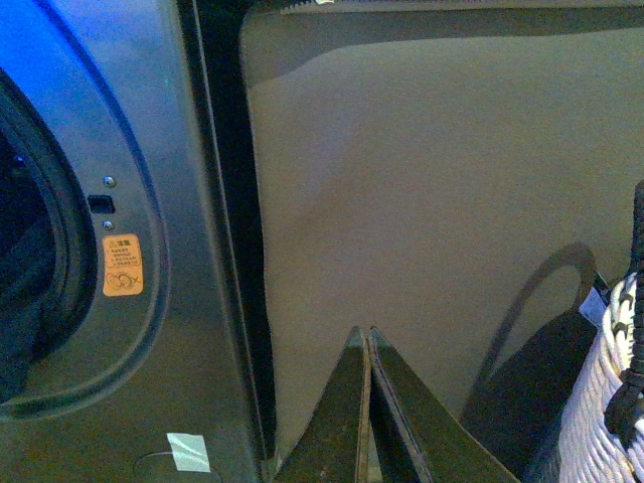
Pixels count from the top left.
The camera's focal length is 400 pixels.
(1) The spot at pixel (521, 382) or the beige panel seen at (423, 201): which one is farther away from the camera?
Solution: spot at pixel (521, 382)
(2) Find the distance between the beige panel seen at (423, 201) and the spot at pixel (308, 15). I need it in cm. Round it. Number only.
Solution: 16
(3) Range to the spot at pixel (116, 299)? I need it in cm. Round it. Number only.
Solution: 36
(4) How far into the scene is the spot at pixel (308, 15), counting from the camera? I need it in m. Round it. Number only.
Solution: 0.26
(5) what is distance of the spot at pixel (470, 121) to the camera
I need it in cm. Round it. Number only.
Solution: 28
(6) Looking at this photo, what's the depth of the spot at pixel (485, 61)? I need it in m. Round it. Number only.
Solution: 0.26
